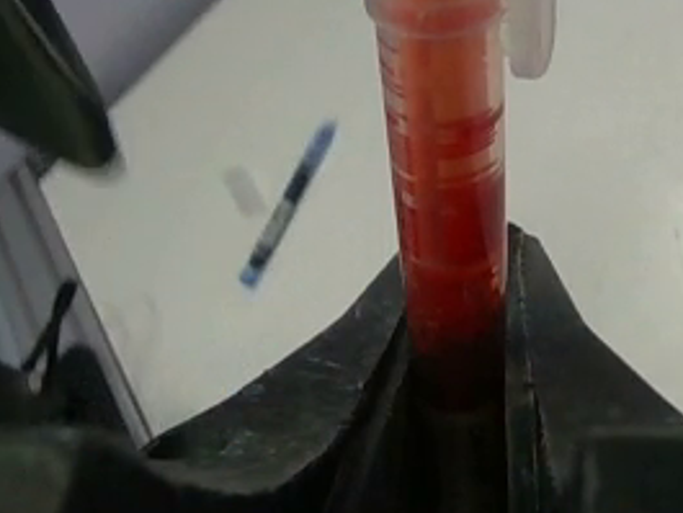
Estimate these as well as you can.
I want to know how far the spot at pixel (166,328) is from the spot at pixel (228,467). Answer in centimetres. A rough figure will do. 63 cm
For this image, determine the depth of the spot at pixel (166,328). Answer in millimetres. 695 mm
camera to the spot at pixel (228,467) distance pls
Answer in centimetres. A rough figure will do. 8 cm
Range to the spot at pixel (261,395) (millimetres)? 94 mm
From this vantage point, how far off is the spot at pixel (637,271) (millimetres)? 513 mm
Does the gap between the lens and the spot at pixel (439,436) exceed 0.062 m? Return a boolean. true
